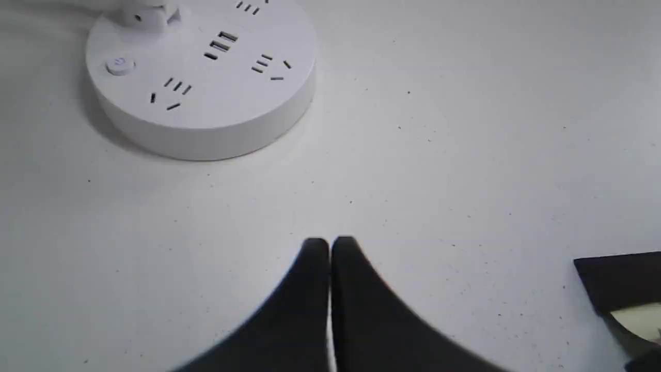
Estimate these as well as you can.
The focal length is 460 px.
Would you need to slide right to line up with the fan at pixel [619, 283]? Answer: Yes.
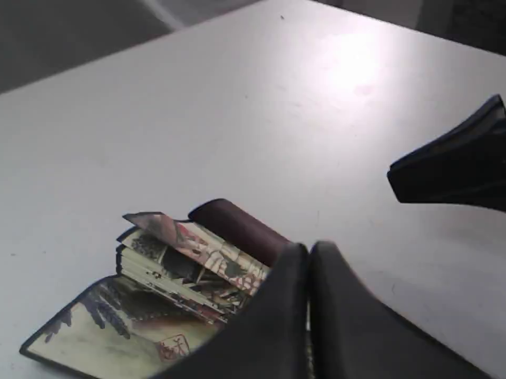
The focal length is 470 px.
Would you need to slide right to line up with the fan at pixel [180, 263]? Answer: No.
